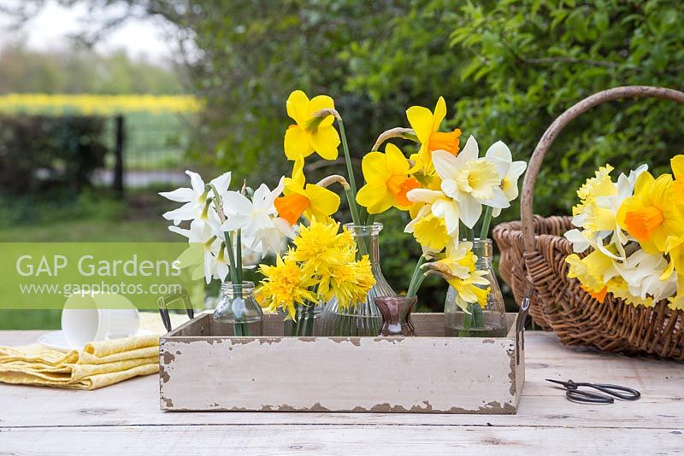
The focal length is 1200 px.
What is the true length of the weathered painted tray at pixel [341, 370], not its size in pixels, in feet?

1.3 feet

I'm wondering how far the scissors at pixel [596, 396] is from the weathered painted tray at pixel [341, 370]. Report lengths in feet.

1.0 feet

